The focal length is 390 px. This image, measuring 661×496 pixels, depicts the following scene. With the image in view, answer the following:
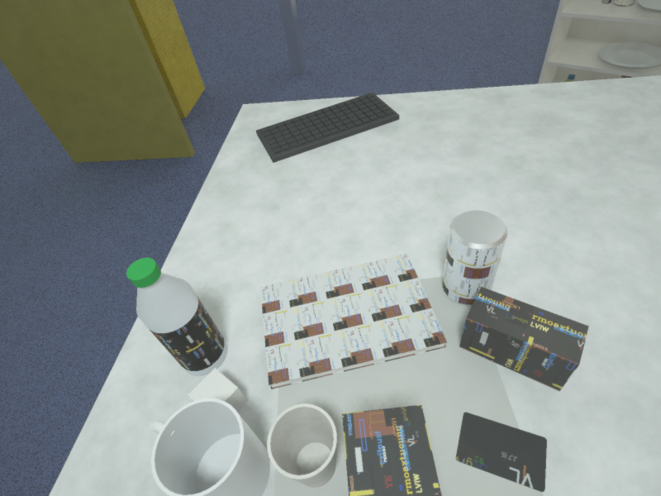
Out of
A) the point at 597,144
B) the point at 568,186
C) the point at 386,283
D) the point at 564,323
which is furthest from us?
the point at 597,144

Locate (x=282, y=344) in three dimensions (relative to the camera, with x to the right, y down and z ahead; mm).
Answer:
(-64, 128, 523)

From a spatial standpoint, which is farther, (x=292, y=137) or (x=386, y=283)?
(x=292, y=137)

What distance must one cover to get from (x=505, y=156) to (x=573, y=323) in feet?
1.359

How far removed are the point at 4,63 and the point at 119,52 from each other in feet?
1.904

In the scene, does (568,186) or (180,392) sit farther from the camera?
(568,186)

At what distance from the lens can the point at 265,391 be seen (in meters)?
0.496

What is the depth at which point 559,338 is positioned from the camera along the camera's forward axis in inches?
16.67

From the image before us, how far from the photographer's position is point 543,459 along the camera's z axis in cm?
40.9

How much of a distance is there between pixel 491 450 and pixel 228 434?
11.50 inches

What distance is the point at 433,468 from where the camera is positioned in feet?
0.882

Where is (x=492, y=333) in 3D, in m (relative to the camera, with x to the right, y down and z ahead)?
(0.183, 0.097, 0.446)

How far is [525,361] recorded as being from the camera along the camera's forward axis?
0.448m

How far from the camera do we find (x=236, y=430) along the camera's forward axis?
1.479 feet

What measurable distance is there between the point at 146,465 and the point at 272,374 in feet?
0.560

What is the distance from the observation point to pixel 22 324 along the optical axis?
1.463 metres

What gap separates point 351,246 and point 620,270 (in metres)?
0.384

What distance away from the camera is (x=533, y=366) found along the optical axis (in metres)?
0.447

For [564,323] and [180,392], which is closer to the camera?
[564,323]

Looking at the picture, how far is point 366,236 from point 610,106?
0.612 meters

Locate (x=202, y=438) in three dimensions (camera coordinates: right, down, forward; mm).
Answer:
(-141, 210, 436)

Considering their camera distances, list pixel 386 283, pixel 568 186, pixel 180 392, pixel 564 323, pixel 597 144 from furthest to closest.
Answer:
pixel 597 144 > pixel 568 186 > pixel 386 283 > pixel 180 392 > pixel 564 323

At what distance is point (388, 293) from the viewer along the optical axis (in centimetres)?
55.6
